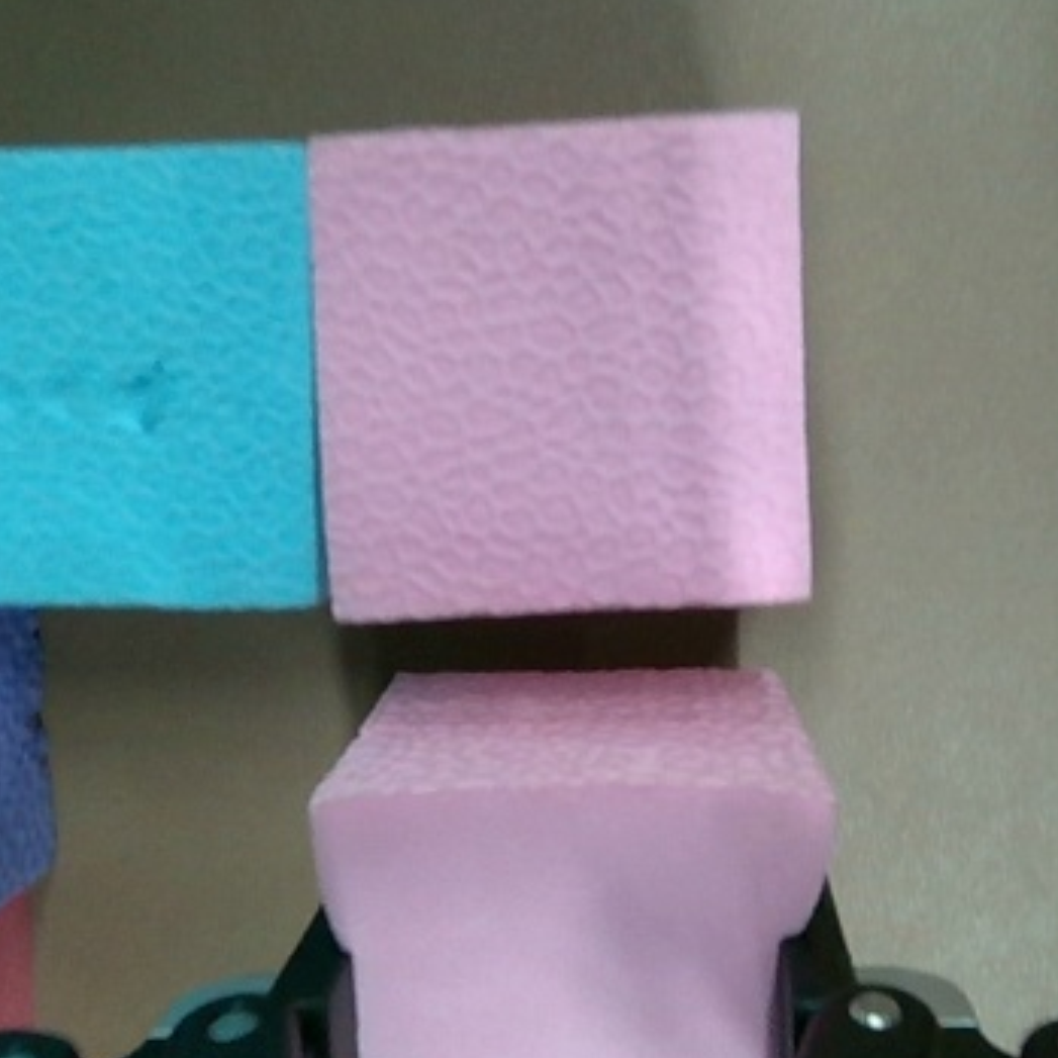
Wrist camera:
Would cropping away the left half of this picture keep the light blue block located at x=86, y=316 in view?
(a) yes
(b) no
b
If the gripper were directly over the light blue block located at x=86, y=316 but should be over the pink block located at x=565, y=304, which way should it shift to correct the error, left or right?
(a) left
(b) right
b
